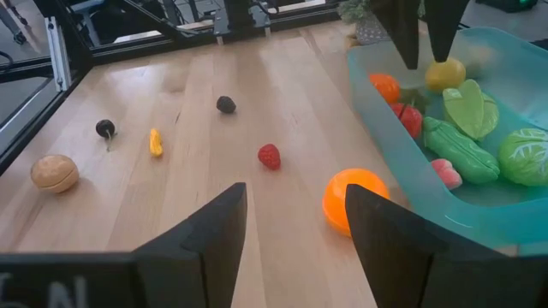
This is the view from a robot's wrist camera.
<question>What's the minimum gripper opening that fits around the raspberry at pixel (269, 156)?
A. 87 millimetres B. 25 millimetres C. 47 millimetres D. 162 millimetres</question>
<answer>B. 25 millimetres</answer>
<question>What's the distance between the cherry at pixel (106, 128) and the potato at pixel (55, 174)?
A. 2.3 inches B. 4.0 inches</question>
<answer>B. 4.0 inches</answer>
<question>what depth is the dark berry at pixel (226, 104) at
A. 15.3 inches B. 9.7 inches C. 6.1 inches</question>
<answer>A. 15.3 inches</answer>
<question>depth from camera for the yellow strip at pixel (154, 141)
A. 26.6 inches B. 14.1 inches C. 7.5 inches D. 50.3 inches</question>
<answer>B. 14.1 inches</answer>
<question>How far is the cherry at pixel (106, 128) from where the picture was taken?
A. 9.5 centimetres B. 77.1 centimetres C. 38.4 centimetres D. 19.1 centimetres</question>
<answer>C. 38.4 centimetres</answer>
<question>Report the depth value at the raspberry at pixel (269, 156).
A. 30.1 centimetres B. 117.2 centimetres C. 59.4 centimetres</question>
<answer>A. 30.1 centimetres</answer>
